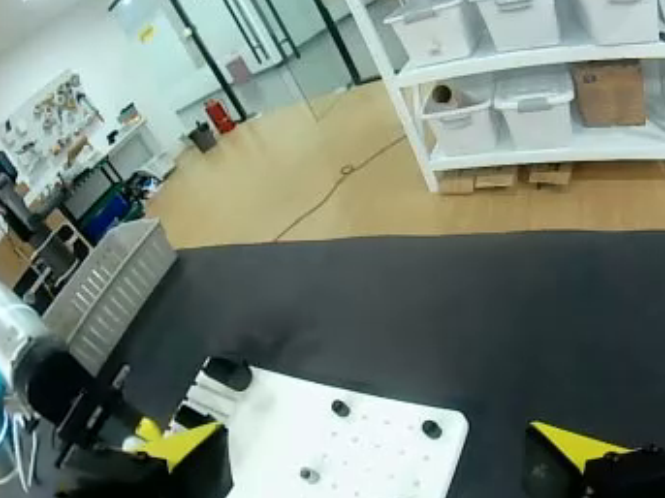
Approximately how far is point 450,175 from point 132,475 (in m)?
1.88

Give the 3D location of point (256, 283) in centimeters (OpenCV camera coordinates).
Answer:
(-9.7, 4.3, 51.9)

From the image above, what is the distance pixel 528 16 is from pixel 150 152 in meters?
4.33

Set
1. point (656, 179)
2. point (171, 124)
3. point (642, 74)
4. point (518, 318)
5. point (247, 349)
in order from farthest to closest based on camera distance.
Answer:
point (171, 124) > point (656, 179) > point (642, 74) > point (247, 349) > point (518, 318)

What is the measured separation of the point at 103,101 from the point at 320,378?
16.050 ft

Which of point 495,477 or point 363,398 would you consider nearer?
point 495,477

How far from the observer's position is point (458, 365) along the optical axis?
0.30m

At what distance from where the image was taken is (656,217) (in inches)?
43.77

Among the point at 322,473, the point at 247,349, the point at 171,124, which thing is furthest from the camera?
the point at 171,124

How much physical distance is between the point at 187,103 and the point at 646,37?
4.74 meters

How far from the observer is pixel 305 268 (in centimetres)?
49.3

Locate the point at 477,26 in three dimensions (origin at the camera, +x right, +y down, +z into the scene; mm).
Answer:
(517, -870, 1333)

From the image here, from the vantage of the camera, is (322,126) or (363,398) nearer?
(363,398)

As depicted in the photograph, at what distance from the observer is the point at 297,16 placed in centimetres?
329.4

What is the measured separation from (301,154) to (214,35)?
2.16m

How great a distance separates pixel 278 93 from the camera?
4071 mm

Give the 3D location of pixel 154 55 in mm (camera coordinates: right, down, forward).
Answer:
(-2183, -2322, 4180)

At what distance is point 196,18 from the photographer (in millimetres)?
3730

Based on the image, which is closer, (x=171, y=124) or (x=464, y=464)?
(x=464, y=464)

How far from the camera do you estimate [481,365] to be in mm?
289

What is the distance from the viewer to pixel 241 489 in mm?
298

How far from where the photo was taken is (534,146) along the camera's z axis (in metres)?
1.44

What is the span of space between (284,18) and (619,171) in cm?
312.1
